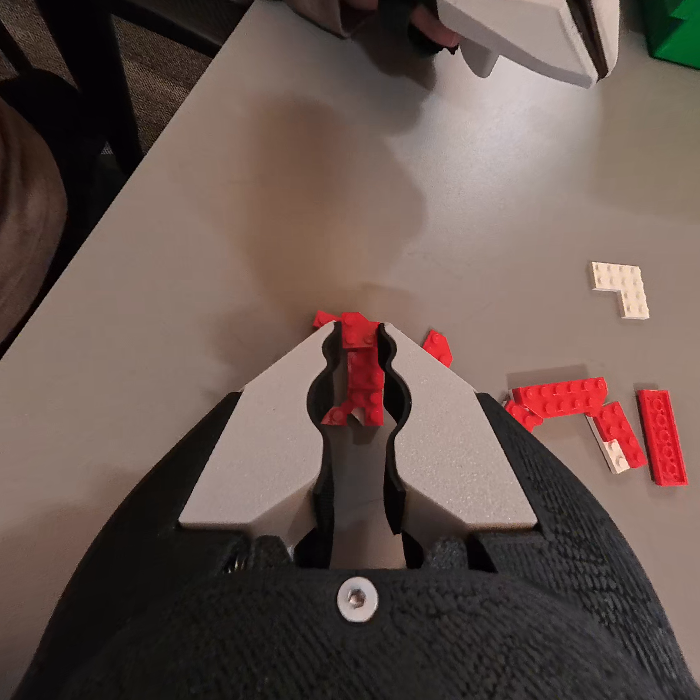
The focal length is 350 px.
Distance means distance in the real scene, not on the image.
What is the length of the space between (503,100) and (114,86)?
13.76 inches

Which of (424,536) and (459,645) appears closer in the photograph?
(459,645)

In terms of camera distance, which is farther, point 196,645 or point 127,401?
point 127,401

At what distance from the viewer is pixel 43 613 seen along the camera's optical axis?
0.125m

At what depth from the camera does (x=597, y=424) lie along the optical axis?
170 mm

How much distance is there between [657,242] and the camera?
8.40 inches

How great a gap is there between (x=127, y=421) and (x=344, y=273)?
0.377ft

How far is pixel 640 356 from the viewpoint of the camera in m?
0.191

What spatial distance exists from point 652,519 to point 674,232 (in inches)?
6.93

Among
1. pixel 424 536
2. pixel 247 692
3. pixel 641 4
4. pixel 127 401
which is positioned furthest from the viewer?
pixel 641 4

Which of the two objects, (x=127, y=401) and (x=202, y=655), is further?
(x=127, y=401)

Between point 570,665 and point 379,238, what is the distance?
0.173 m

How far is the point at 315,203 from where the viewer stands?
18.3cm

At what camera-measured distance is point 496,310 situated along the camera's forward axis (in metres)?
0.184

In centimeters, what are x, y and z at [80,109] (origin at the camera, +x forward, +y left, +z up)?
(31.9, 23.6, 21.2)

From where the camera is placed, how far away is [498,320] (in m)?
0.183

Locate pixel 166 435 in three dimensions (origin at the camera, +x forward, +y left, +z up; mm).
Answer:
(145, 75, -35)

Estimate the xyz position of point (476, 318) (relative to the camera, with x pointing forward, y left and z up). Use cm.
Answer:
(18.1, -6.7, 1.7)

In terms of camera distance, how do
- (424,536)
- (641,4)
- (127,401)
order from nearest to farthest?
(424,536), (127,401), (641,4)

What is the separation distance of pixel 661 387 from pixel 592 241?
92 millimetres

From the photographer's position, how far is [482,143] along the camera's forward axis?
21.0 centimetres

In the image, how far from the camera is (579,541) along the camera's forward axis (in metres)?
0.059

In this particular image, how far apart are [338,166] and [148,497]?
0.588ft
